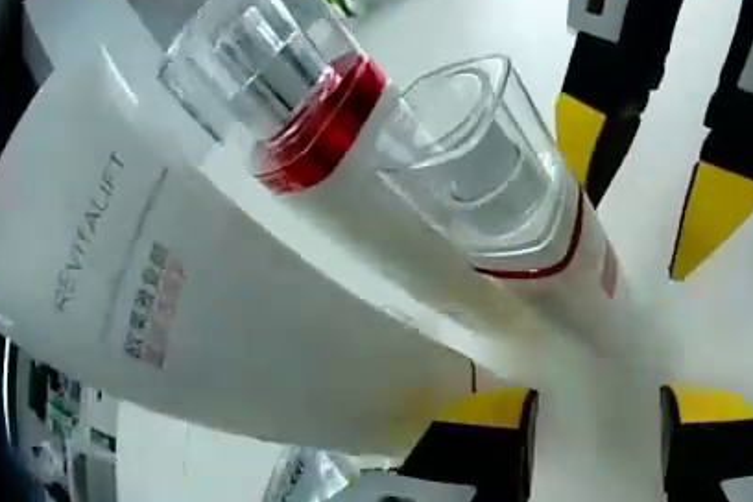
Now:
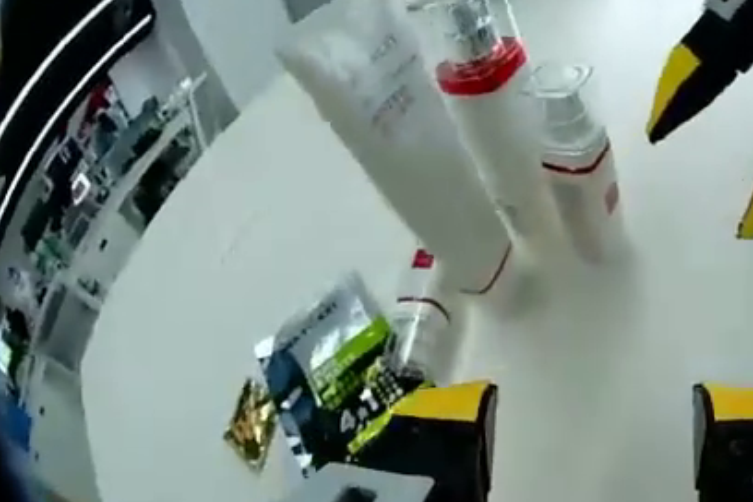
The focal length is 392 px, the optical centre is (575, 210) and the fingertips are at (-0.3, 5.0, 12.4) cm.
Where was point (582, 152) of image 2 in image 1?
[537, 245]
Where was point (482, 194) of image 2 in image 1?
[395, 323]
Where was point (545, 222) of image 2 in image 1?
[517, 317]
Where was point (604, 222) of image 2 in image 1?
[605, 306]
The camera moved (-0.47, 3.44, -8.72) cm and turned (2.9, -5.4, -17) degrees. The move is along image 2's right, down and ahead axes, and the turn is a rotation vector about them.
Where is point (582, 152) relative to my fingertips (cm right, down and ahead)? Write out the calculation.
In image 1: (537, 245)
Lens distortion: small
Without the rotation = (537, 245) rotated by (-2.9, 5.4, 17) degrees = (562, 257)
Parallax in y = 257 - 152 = 105 px
Pixels from centre = 257 - 210 = 47 px
Depth = (focal length * move down - pixels from centre * move ahead) / parallax = (392 * 3.44 - 47 * (-8.72)) / 105 = (1348.48 - (-409.84)) / 105 = 1758.32 / 105 = 16.7 cm
Right of the camera = (x - centre x) * depth / focal length = (582 - 575) * 16.7 / 392 = 0.3 cm
Down from the camera = (y - centre y) * depth / focal length = (152 - 210) * 16.7 / 392 = -2.5 cm
Offset = (right, down, depth) - fingertips = (0.3, -2.5, 16.7) - (-0.3, 5.0, 12.4) = (0.6, -7.5, 4.3) cm
Between the fingers? no
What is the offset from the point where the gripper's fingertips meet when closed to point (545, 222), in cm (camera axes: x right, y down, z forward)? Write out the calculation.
In image 1: (517, 317)
Lens distortion: small
Without the rotation = (517, 317) rotated by (-2.9, 5.4, 17) degrees = (522, 320)
Parallax in y = 320 - 222 = 98 px
Pixels from centre = 320 - 210 = 110 px
Depth = (focal length * move down - pixels from centre * move ahead) / parallax = (392 * 3.44 - 110 * (-8.72)) / 98 = (1348.48 - (-959.2)) / 98 = 2307.68 / 98 = 23.5 cm
Right of the camera = (x - centre x) * depth / focal length = (545 - 575) * 23.5 / 392 = -1.8 cm
Down from the camera = (y - centre y) * depth / focal length = (222 - 210) * 23.5 / 392 = 0.7 cm
Offset = (right, down, depth) - fingertips = (-1.8, 0.7, 23.5) - (-0.3, 5.0, 12.4) = (-1.5, -4.3, 11.1) cm
Between the fingers? no
